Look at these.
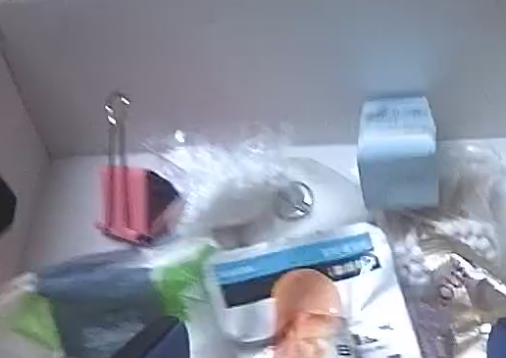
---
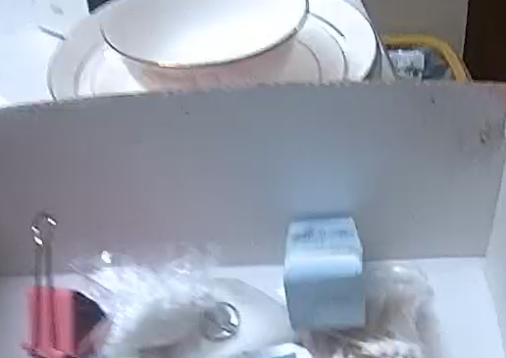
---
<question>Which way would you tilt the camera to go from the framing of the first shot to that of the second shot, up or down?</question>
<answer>up</answer>
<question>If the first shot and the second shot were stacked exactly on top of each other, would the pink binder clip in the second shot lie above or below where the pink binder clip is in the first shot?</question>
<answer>below</answer>
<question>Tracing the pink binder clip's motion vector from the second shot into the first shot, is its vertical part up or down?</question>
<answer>up</answer>
